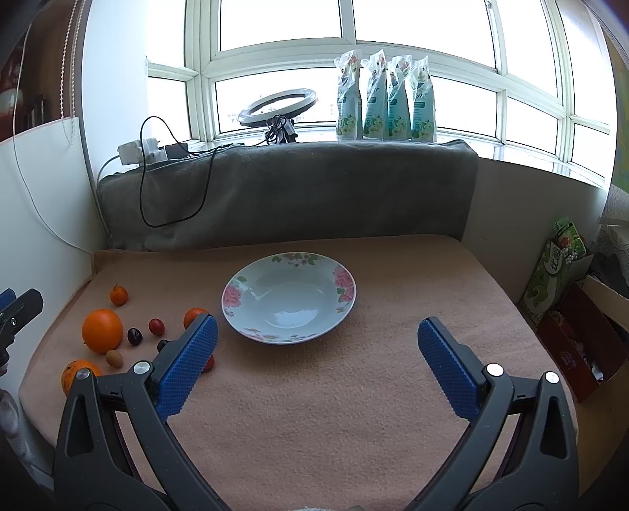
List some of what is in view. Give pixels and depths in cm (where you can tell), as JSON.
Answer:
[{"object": "grey blanket", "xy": [299, 189], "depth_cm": 39.3}, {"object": "empty floral plate", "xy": [236, 292], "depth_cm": 32.6}, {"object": "ring light", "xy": [277, 106]}]

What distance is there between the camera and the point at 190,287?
1.214 ft

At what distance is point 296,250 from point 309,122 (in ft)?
2.84

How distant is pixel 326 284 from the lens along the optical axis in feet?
1.14

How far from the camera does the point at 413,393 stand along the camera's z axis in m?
0.20

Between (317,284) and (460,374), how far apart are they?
291mm

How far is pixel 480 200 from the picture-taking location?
1.342ft

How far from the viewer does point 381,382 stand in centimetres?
21.6

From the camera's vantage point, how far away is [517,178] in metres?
0.38

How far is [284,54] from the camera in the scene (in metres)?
0.83

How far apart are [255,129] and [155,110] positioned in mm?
489

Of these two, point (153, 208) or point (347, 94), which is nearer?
point (153, 208)

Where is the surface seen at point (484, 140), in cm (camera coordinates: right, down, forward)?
(94.3, -60.6, 101.4)

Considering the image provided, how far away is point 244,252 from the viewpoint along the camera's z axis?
1.438ft

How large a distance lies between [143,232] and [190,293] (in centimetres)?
23.1

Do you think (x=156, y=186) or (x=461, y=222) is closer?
(x=156, y=186)

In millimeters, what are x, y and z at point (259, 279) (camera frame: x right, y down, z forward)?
(-86, 47, 361)

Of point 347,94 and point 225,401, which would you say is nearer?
point 225,401
